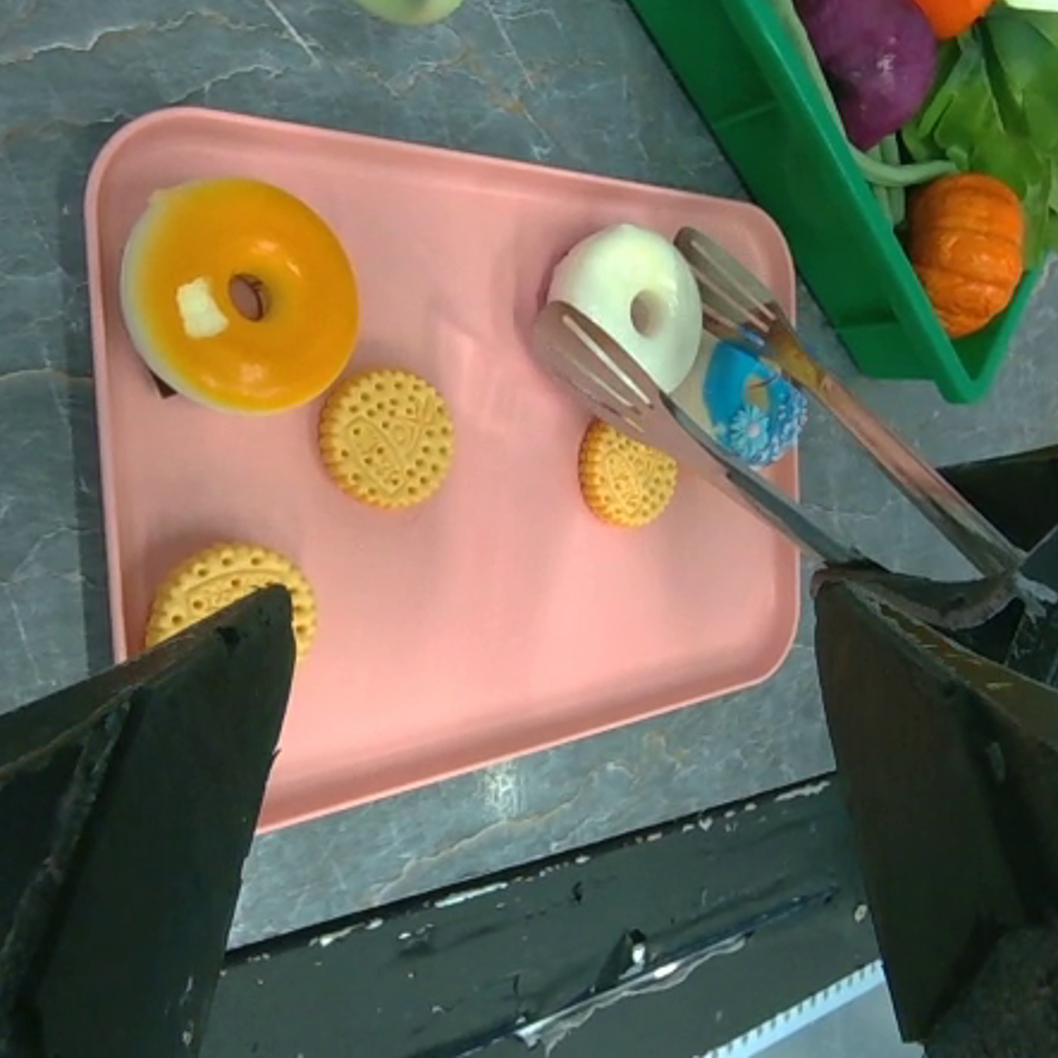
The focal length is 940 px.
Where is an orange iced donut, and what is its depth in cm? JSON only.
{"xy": [240, 294], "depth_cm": 26.6}
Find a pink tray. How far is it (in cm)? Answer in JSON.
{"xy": [497, 626], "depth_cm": 35.7}
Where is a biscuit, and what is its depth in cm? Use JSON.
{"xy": [388, 431], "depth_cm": 31.2}
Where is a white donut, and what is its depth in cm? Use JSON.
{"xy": [622, 275], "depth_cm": 34.8}
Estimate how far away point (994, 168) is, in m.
0.465
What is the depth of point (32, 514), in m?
0.260
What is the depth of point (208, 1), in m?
0.284
